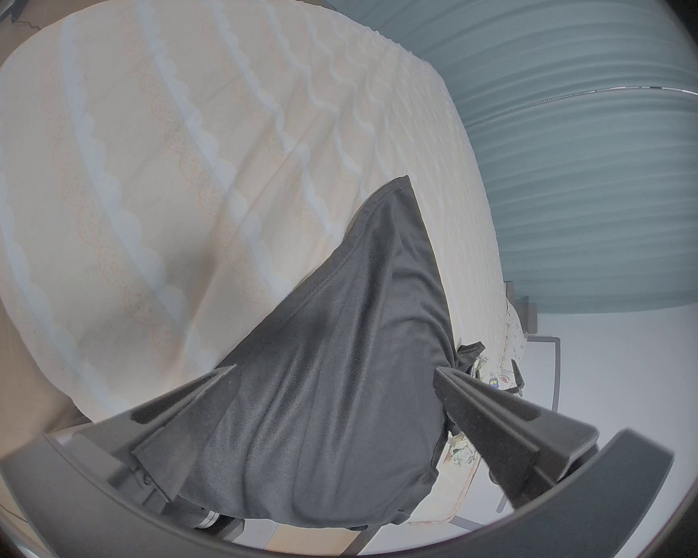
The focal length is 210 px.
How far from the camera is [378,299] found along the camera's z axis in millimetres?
229

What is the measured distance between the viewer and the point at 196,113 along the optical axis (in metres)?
0.11

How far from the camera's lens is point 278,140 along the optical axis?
16.0 cm

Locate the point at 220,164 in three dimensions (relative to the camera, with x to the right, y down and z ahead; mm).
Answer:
(-94, -84, 125)

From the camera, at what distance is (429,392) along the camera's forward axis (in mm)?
354

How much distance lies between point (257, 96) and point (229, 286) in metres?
0.17

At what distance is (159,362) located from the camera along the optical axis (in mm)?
97

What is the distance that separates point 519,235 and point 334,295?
1.79m

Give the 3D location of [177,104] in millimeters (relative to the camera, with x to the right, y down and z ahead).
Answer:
(-126, -130, 95)

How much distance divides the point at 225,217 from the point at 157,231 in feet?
0.15

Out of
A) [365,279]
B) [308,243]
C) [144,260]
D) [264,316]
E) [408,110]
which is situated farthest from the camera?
[408,110]

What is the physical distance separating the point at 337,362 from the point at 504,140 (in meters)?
1.63

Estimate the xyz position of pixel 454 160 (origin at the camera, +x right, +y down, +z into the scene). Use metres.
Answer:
(0.335, -0.366, 0.565)

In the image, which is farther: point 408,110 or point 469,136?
point 469,136

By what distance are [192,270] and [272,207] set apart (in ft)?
0.25

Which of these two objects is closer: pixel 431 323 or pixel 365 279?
pixel 365 279

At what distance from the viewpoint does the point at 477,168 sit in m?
0.94

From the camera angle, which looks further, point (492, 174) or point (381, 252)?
point (492, 174)

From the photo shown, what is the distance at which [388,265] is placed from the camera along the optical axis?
243 millimetres

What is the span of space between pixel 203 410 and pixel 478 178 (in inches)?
48.11

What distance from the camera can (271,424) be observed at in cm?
14.3

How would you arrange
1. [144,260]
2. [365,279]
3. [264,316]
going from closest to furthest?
1. [144,260]
2. [264,316]
3. [365,279]

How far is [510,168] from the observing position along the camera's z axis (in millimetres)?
1105
